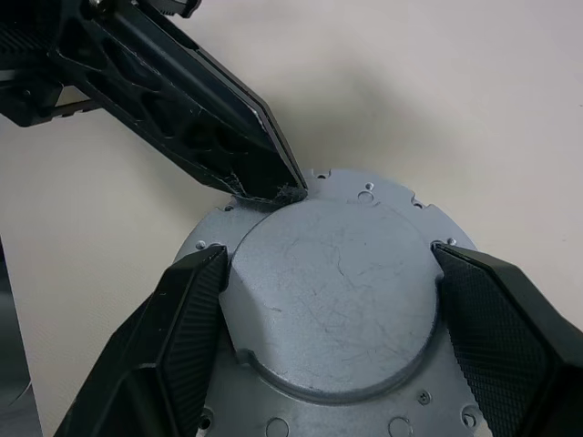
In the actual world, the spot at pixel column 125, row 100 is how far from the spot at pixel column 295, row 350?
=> Roughly 2.9 inches.
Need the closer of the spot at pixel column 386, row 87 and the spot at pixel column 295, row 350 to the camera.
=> The spot at pixel column 295, row 350.
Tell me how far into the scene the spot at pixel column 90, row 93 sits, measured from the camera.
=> Roughly 3.6 inches.
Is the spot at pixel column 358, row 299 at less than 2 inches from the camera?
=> No.
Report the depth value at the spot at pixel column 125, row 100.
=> Roughly 3.6 inches.
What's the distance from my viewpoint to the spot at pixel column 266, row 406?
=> Roughly 3.1 inches.
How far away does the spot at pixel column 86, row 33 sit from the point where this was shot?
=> Roughly 3.3 inches.
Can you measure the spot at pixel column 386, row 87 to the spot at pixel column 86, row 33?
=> Roughly 5.4 inches.
